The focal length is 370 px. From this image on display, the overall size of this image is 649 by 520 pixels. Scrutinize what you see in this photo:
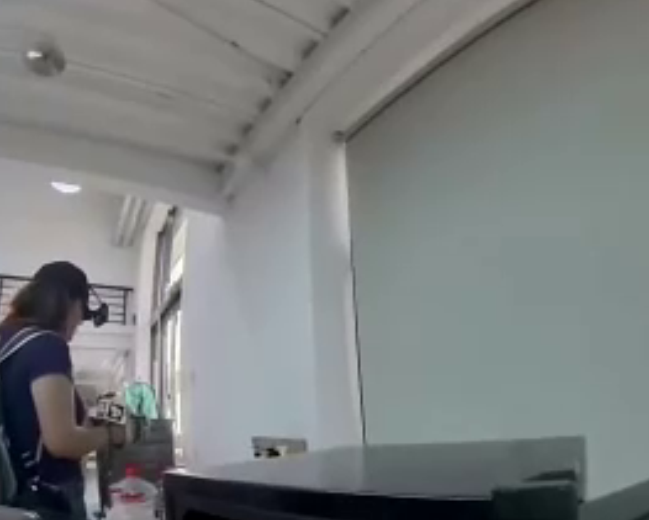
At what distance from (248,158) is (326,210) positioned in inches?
37.95

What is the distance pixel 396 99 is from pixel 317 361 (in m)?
1.319

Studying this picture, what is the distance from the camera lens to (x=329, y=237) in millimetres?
1889

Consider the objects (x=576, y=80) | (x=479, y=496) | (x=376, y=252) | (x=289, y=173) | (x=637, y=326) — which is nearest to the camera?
(x=479, y=496)

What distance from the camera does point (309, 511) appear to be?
8.96 inches

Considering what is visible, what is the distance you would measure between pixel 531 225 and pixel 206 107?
6.842 ft

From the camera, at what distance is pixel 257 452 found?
5.580ft

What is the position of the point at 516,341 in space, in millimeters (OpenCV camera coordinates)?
(599, 235, 1044)

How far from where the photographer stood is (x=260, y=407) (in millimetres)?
1942

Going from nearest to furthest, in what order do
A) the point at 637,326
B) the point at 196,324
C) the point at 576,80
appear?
the point at 637,326 < the point at 576,80 < the point at 196,324

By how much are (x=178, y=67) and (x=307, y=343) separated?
5.616ft

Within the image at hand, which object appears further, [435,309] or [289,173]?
[289,173]

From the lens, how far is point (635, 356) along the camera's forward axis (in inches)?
29.19

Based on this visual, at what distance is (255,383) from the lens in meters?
2.051

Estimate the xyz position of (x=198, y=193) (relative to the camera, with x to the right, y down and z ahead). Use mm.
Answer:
(-945, -519, 2882)

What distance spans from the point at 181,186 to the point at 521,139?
7.782 ft

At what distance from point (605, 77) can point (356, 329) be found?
1401 mm

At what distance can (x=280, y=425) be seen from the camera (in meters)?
1.733

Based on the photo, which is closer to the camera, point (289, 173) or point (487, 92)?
point (487, 92)

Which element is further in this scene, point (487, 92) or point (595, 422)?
point (487, 92)

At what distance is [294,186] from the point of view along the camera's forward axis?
206.9 centimetres

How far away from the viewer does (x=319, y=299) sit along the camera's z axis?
172.2 centimetres

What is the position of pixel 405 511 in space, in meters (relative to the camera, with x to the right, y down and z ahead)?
(0.045, 0.146, 0.181)
